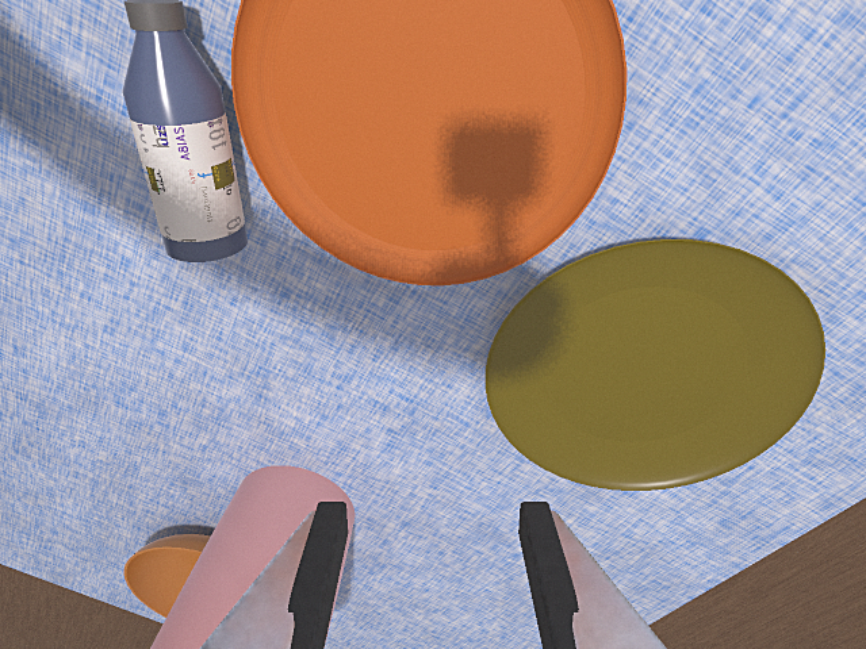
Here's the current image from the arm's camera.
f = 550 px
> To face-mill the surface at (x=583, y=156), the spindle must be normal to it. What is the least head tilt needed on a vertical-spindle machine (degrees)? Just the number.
23
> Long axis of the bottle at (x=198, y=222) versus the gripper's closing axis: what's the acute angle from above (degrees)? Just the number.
88
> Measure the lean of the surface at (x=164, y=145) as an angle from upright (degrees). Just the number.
85
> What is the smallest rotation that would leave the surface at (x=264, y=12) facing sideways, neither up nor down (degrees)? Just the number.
63
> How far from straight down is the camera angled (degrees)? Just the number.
35
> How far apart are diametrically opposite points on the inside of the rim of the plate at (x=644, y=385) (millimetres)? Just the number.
244
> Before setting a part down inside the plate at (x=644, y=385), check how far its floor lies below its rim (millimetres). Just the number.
16
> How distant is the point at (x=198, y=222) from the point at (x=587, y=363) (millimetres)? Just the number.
303
